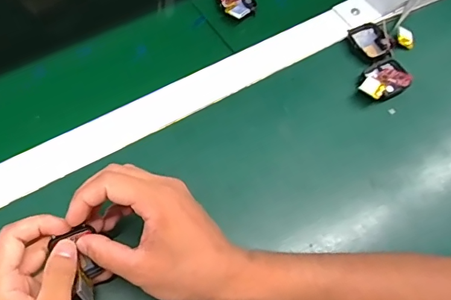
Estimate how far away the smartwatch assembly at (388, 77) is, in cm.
46.1
